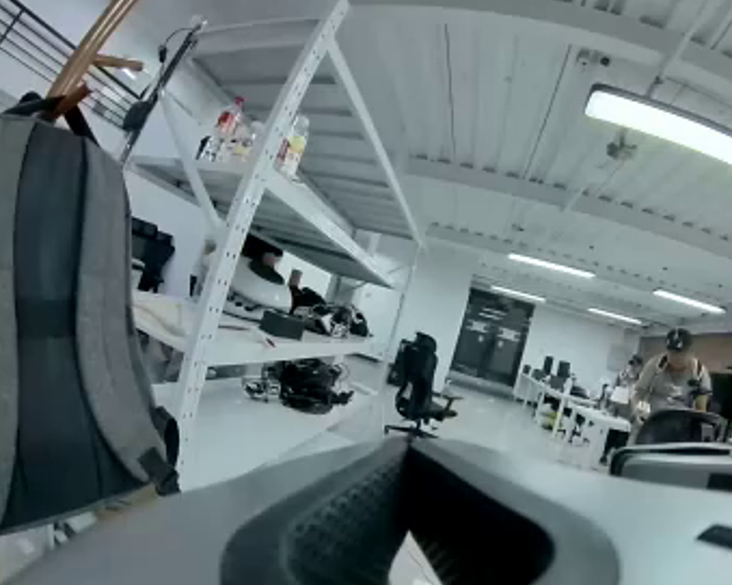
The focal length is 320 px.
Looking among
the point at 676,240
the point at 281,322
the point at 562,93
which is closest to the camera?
the point at 281,322

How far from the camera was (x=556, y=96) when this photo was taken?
1.797 metres

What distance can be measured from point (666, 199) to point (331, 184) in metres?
3.135

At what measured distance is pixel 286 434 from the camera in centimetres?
128.3

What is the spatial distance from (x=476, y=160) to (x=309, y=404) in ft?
9.106

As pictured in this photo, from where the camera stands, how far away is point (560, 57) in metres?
1.475

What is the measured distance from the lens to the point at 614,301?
4.677 meters

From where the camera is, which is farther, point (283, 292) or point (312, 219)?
point (283, 292)

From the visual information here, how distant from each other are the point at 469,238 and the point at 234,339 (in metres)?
4.595

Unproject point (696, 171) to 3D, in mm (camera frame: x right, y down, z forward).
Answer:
(2641, -990, 1759)

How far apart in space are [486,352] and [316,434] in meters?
4.842

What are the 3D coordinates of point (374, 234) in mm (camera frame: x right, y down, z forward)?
(71, -512, 2828)

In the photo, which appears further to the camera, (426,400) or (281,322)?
(426,400)

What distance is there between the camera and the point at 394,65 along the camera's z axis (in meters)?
2.100

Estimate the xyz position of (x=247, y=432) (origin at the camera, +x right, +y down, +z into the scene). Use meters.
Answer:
(-0.462, 0.536, 1.183)

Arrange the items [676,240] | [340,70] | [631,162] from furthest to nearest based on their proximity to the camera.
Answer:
[676,240] > [631,162] > [340,70]

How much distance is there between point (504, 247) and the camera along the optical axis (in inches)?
185.92

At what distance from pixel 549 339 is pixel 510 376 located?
0.976m

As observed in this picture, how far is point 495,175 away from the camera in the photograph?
314.6 cm

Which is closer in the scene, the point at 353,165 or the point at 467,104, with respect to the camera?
the point at 353,165

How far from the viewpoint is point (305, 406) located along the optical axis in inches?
64.39

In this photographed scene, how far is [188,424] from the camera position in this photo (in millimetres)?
678

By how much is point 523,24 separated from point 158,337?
1948 mm
